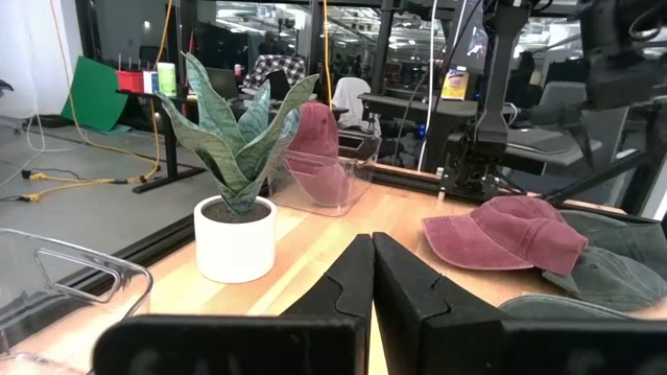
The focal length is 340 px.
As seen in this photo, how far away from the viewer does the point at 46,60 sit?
3763mm

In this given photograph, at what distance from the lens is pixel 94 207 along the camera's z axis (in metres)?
2.357

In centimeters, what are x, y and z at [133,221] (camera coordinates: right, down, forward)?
(-132.2, 22.8, 222.3)

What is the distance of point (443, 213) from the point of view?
0.639 m

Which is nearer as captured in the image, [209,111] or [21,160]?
[209,111]

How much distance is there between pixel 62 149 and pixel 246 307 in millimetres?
4134

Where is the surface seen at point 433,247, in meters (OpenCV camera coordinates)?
(0.143, 0.085, 0.478)

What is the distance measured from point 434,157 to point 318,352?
3.788ft

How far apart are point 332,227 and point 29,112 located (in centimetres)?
473.5

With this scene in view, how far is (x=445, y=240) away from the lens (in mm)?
479

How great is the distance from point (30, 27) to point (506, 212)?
499.5cm

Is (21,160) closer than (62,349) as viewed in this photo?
No

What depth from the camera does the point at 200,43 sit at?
3.883m

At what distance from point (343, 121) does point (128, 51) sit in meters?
3.639

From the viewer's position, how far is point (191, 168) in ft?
10.548

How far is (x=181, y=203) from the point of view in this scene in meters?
2.577

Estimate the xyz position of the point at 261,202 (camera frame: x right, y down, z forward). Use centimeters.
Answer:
(-9.3, 1.9, 44.0)

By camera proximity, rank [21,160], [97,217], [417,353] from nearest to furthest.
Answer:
[417,353] < [97,217] < [21,160]

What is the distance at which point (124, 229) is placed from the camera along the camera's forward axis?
83.74 inches

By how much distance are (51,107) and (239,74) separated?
262.4cm

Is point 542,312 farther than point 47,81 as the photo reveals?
No

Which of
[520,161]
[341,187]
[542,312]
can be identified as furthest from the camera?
[520,161]

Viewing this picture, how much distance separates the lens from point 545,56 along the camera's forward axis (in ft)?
10.253
